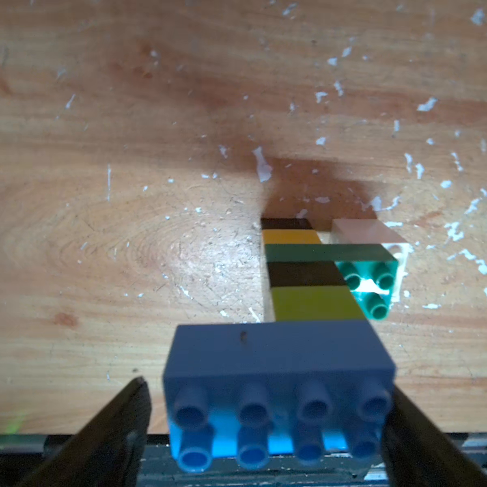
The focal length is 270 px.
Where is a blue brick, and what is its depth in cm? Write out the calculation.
Pixel: (268, 388)
Edges: (165, 399), (391, 391)
Size in the image = √((391 − 165)² + (399 − 391)²) = 226 px
True size ≈ 5.9 cm
Distance from the camera = focal length × true size / size in the image = 270 × 5.9 / 226 = 7.0 cm
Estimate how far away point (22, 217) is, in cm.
17.0
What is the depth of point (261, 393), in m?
0.069
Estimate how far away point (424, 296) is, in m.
0.209
